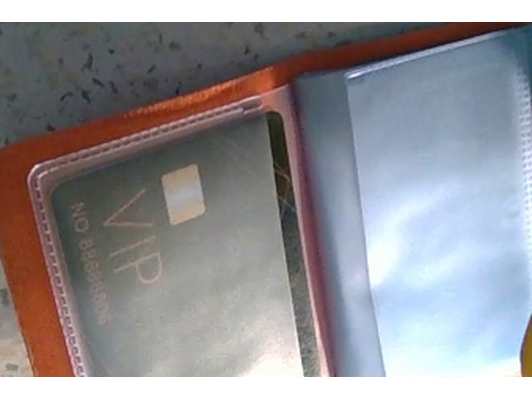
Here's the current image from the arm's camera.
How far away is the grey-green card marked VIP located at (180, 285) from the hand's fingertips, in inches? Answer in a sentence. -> The separation between the fingertips and the grey-green card marked VIP located at (180, 285) measures 1.5 inches.
